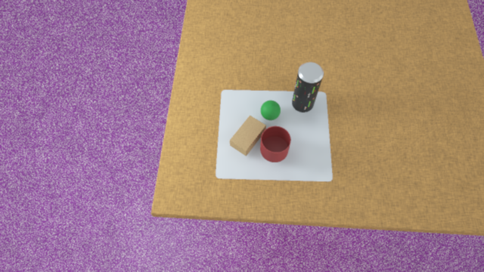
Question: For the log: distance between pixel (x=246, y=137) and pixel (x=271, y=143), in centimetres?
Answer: 6.2

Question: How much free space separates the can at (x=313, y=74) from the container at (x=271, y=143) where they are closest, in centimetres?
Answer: 8.2

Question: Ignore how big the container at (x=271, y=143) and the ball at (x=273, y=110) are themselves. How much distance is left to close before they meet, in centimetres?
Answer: 3.4

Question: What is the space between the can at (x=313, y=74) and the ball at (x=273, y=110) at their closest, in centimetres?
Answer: 3.5

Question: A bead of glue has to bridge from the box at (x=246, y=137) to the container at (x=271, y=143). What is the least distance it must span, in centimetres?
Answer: 1.0

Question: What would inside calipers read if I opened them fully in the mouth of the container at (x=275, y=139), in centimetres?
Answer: 6.1

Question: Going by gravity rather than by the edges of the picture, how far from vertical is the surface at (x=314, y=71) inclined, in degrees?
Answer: 90

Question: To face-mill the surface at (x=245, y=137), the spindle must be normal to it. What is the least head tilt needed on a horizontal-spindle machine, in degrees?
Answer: 90

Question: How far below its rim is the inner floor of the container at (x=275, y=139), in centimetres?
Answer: 4.9

